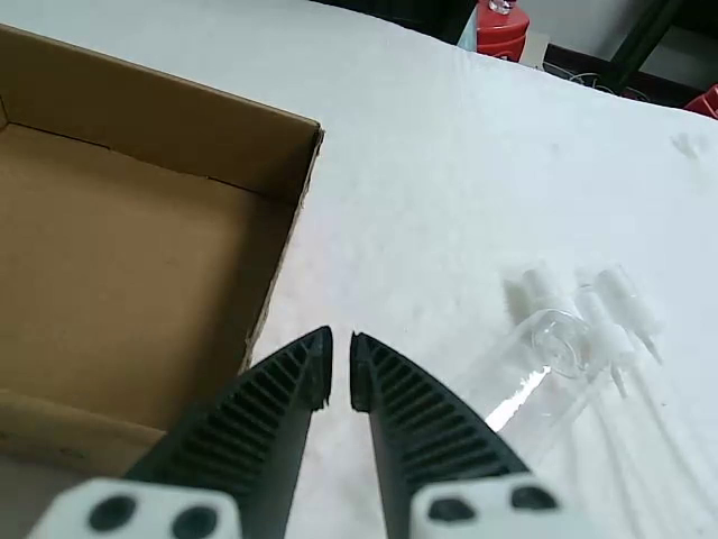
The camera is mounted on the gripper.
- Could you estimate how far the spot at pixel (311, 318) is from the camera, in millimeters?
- The depth is 228 mm.
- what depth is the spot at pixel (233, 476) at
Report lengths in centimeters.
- Roughly 8.5 cm.
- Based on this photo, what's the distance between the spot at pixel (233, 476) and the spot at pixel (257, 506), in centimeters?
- My estimate is 0.6 cm.
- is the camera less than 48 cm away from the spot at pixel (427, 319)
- Yes.
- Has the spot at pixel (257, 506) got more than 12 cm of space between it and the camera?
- No.
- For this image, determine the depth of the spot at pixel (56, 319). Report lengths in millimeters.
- 199 mm, roughly.
